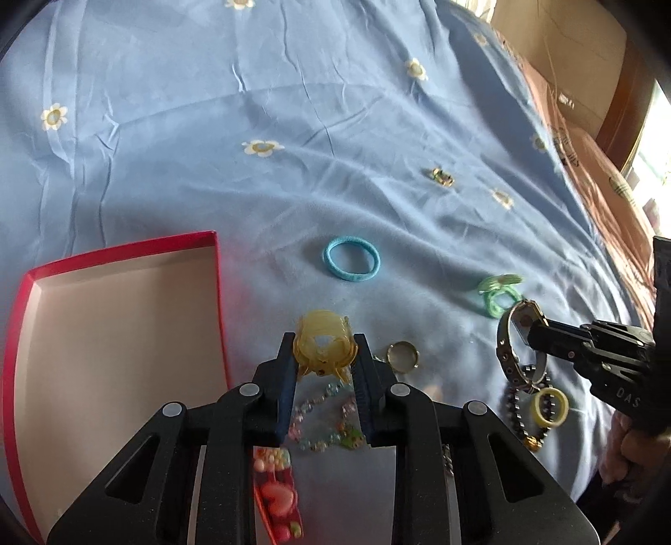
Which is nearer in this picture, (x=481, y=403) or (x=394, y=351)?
(x=481, y=403)

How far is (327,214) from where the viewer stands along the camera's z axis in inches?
8.10

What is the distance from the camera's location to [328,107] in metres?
0.32

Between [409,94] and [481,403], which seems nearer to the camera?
[481,403]

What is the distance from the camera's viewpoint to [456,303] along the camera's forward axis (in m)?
0.19

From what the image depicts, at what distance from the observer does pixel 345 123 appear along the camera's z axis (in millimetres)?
319

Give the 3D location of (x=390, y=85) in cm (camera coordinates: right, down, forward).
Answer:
(11.3, -32.3, 34.3)

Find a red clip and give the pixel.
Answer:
(277, 499)

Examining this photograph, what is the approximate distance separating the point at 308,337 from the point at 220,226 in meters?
0.13

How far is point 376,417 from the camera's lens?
0.07 metres

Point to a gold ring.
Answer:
(403, 356)

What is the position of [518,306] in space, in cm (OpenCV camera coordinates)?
(13.1, 2.1, 13.7)

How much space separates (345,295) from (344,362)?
0.08 meters

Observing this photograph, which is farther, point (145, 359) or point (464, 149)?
point (464, 149)

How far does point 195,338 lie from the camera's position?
149 mm

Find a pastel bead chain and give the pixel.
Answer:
(325, 415)

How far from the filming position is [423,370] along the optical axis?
0.515ft

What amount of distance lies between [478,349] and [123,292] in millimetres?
277

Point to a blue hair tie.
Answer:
[351,260]

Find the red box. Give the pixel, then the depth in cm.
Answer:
[126, 247], 16.0 cm

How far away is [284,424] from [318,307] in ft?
0.35

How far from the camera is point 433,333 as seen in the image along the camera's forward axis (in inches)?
6.79
